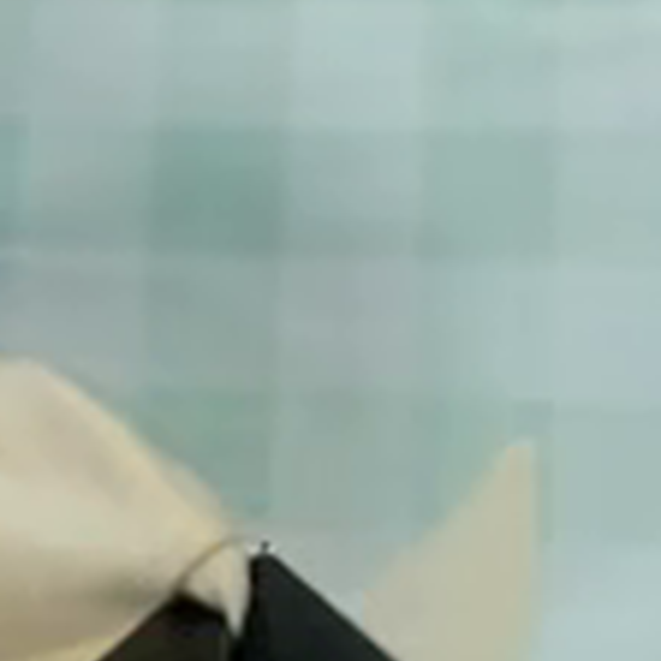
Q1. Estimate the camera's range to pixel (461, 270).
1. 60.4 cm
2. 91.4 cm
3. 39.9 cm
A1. 3.

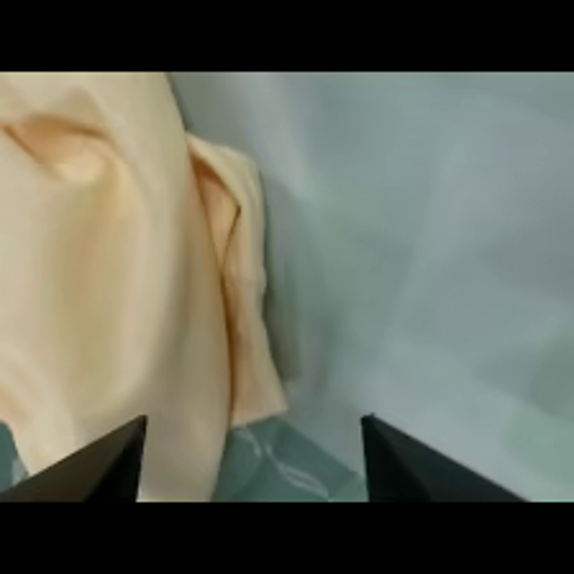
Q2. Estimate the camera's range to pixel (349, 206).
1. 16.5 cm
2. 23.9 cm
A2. 1.

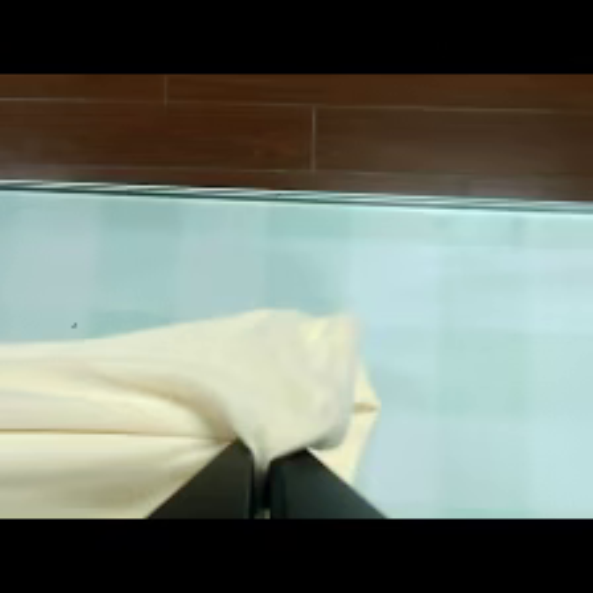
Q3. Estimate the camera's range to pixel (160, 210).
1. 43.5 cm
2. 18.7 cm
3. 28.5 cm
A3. 3.

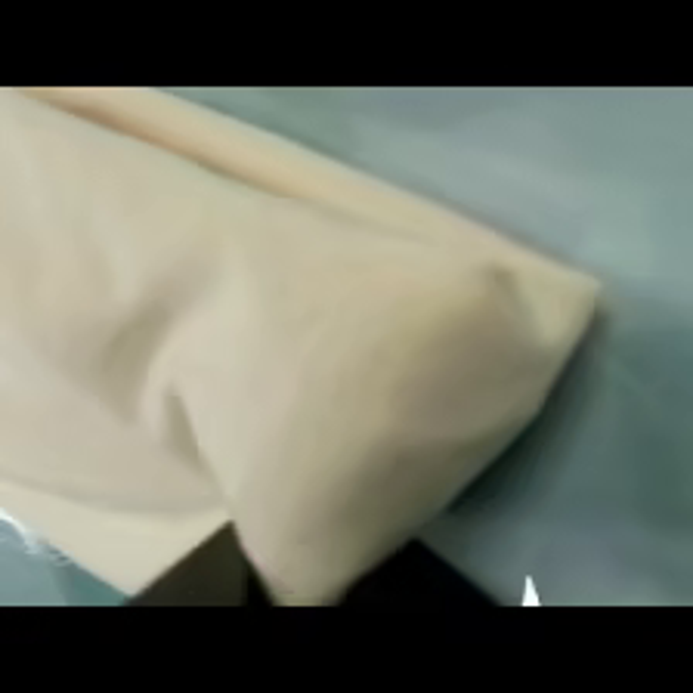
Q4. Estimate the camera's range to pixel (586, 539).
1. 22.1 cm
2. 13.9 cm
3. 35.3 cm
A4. 2.

